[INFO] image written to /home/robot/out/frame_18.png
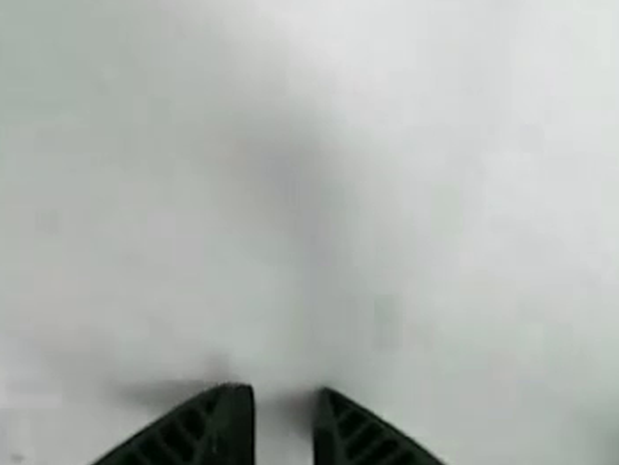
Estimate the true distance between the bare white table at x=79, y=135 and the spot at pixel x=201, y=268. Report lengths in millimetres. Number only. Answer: 29
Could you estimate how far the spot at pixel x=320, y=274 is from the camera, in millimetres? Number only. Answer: 138
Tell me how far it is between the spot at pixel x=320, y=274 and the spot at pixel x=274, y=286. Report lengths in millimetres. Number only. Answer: 8
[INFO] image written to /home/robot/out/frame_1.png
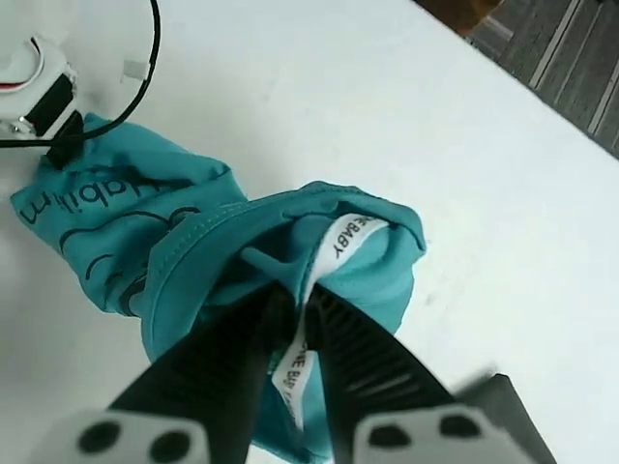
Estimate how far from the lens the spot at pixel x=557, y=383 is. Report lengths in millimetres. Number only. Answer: 368
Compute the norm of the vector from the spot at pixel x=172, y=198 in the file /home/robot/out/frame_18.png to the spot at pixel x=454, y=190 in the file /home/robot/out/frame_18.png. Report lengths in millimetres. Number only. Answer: 47
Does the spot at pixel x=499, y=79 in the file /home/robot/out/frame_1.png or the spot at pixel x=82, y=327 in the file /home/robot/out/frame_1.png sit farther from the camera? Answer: spot at pixel x=499, y=79 in the file /home/robot/out/frame_1.png
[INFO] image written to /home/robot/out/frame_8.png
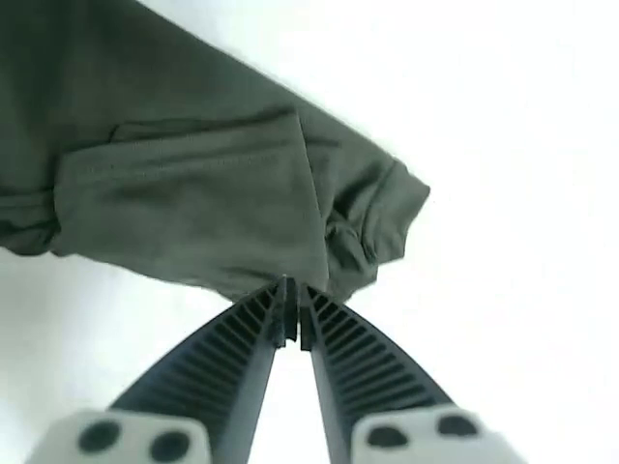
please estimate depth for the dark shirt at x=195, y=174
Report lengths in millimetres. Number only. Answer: 225
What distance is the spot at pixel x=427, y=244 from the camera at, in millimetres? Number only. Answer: 250
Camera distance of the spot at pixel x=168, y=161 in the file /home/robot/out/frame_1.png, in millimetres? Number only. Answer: 280
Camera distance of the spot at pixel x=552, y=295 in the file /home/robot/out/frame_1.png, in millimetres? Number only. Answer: 379
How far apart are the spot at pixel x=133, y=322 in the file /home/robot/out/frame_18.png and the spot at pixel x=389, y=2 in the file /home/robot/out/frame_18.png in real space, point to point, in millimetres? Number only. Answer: 67
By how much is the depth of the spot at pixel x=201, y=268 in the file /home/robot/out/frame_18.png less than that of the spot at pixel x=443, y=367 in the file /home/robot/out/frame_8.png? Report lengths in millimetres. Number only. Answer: 132
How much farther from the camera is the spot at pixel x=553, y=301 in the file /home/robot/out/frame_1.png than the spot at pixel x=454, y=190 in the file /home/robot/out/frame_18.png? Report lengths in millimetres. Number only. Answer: 243
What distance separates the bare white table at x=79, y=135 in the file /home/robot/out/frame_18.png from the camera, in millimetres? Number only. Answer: 125
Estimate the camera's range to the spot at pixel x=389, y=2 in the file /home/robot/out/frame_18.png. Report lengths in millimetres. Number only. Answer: 125
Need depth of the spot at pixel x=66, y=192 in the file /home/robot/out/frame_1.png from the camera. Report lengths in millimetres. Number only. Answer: 269
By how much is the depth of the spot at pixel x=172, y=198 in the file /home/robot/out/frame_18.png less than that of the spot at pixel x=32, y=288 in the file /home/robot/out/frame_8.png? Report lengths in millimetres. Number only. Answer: 107
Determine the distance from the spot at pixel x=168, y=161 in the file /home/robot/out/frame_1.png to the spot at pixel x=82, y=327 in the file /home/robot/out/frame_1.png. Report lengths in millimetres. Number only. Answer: 123
